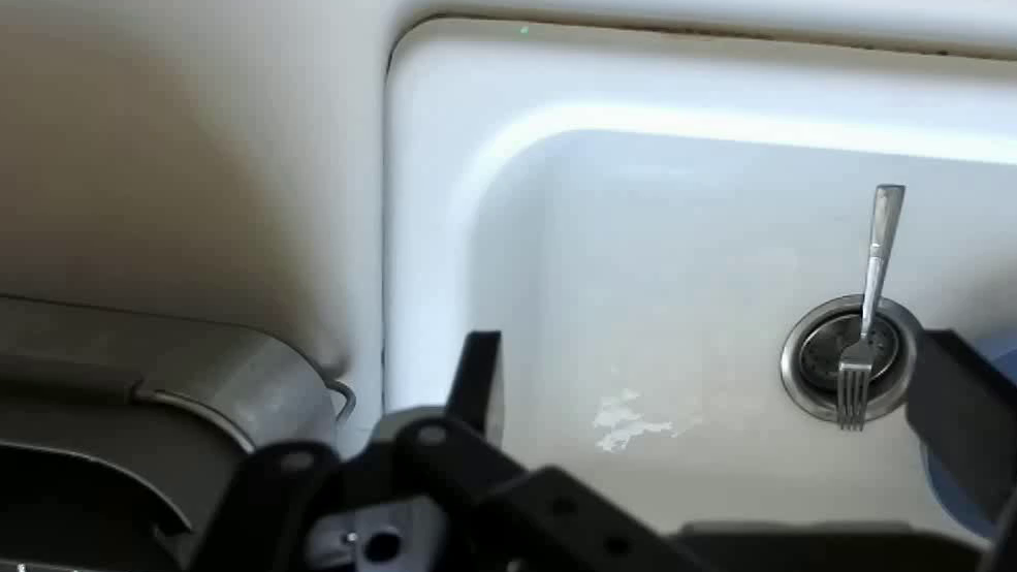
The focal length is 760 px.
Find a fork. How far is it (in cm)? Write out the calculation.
Pixel: (857, 355)
Edge pixels: (845, 428), (887, 185)
Size in the image = √((887 − 845)² + (428 − 185)²) = 247 px
Physical size ≈ 19.7 cm
Distance = focal length × physical size / size in the image = 760 × 19.7 / 247 = 60.6 cm
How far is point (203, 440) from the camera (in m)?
0.280
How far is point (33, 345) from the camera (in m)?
0.298
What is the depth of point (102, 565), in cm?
26.3
